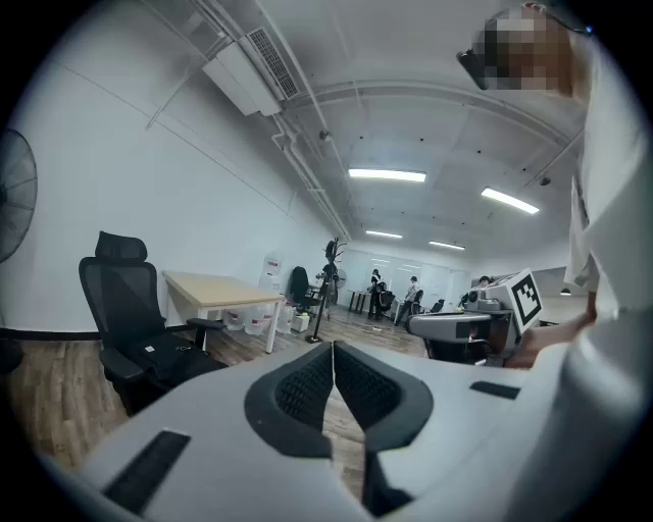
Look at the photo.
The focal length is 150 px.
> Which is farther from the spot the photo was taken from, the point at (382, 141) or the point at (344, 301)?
point at (344, 301)
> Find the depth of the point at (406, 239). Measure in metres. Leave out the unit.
5.48
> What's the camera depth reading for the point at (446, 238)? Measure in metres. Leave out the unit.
5.04
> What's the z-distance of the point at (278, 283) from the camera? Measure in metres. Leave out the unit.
2.74
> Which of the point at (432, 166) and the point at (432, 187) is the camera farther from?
point at (432, 187)
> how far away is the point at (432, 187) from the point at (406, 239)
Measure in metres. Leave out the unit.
2.62
